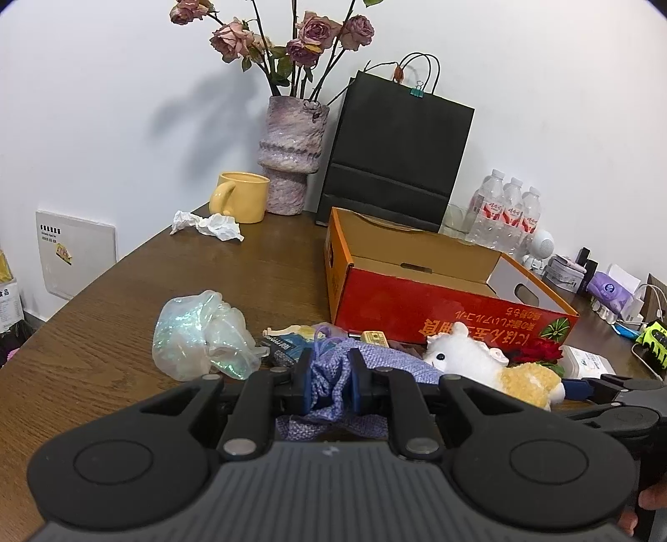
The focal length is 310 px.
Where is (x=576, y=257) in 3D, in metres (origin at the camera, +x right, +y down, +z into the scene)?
(0.781, -0.071, 0.770)

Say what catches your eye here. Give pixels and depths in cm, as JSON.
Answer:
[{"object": "crumpled iridescent bag", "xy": [200, 338], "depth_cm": 17.7}, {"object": "vase", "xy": [292, 154], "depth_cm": 55.8}, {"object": "purple woven pouch", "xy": [334, 375], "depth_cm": 12.7}]

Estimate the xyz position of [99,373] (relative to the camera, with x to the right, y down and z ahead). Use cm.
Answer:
(-17.2, 6.9, 17.5)

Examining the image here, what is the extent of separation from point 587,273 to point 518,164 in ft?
1.328

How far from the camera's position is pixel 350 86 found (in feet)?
1.720

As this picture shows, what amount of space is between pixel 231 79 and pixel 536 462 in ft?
2.619

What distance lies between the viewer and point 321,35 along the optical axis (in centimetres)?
39.0

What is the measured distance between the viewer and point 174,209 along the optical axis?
28.44 inches

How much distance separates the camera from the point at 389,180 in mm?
588

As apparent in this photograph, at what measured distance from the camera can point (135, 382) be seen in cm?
18.2

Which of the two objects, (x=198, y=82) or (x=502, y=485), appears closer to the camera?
(x=502, y=485)

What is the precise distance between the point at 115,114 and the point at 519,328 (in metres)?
0.996

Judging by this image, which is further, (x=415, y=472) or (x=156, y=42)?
(x=156, y=42)

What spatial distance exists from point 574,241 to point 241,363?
1.000 metres

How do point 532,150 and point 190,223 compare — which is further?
point 532,150

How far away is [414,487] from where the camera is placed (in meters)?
0.046

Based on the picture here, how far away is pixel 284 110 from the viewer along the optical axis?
519mm

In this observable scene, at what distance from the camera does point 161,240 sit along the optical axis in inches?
15.41
